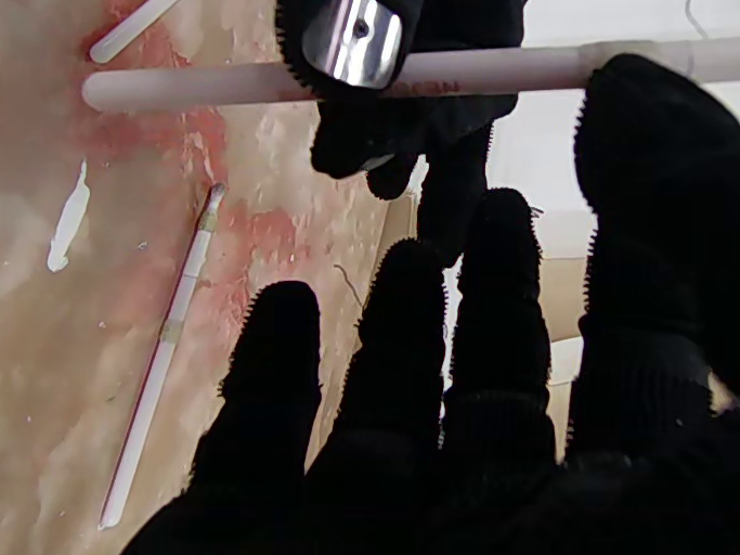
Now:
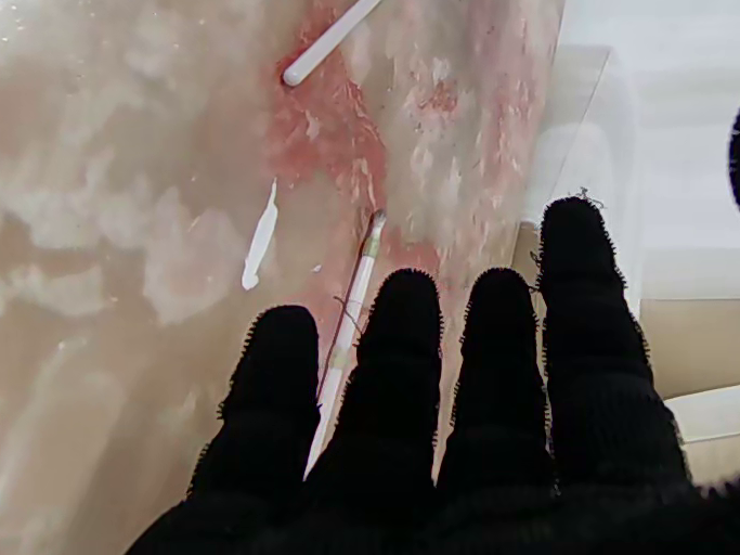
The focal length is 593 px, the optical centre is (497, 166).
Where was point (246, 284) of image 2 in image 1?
[53, 266]
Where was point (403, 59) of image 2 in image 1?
[244, 29]
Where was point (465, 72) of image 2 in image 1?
hidden
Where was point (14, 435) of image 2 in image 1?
out of view
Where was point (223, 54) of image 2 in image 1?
[10, 32]
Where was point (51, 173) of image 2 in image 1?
out of view
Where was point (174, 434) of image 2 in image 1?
out of view
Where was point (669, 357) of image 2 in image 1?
hidden
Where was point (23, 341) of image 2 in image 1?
out of view
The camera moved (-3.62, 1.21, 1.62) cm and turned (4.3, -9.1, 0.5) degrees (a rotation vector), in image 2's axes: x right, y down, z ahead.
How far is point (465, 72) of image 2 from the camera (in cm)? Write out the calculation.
Same point in image 1: hidden, so can't triangulate
Depth by eye ≈ 45.2 cm
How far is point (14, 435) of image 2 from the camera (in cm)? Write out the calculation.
Same point in image 1: out of view, so can't triangulate
Depth by eye ≈ 15.7 cm
